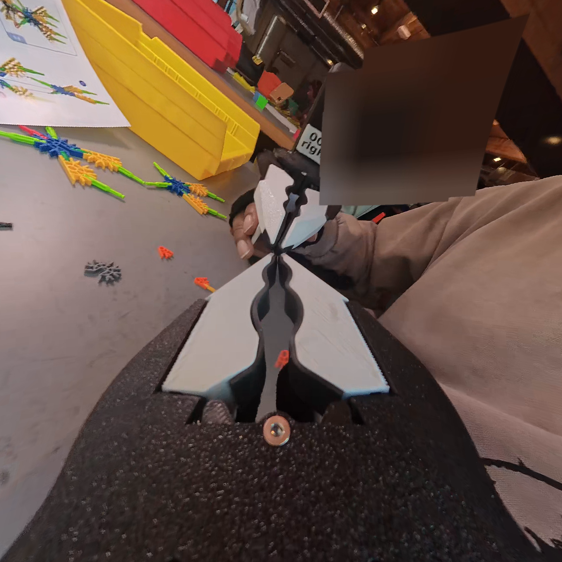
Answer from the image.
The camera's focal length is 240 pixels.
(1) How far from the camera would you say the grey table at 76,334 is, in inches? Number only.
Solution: 6
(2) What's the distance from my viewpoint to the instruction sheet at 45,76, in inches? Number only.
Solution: 10
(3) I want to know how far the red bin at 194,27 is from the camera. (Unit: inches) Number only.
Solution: 21
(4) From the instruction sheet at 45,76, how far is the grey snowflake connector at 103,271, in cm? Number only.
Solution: 26
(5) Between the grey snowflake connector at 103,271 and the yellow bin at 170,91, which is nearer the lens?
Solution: grey snowflake connector
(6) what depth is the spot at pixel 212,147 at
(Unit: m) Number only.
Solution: 0.35
